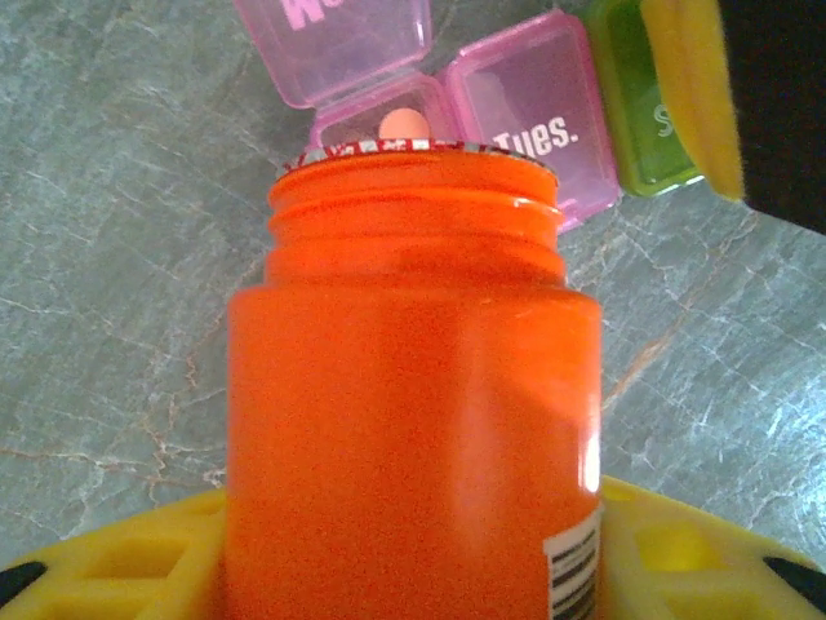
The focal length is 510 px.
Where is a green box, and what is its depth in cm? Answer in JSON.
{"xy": [639, 116], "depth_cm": 9.9}
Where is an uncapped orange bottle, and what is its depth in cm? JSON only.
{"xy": [413, 389], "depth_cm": 5.4}
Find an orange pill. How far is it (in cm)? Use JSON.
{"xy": [403, 123], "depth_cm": 10.2}
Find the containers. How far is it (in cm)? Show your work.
Pixel: (529, 123)
Opposite edges: (504, 31), (581, 223)
Apparent size = √((581 - 504)² + (223 - 31)²) = 207 px
True size ≈ 4.1 cm
Depth = focal length · true size / apparent size = 510 · 4.1 / 207 = 10.1 cm
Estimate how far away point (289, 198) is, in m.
0.065
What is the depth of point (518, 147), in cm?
9.9
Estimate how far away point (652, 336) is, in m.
0.147
